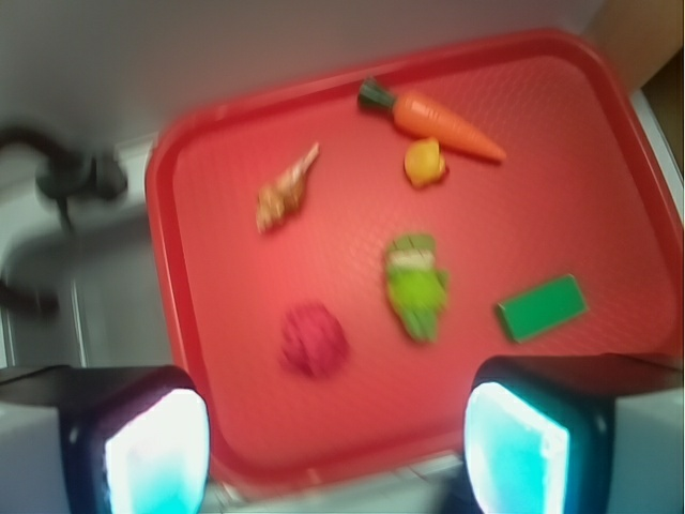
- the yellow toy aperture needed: 0.030m
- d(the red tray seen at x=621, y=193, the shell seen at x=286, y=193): 0.281m
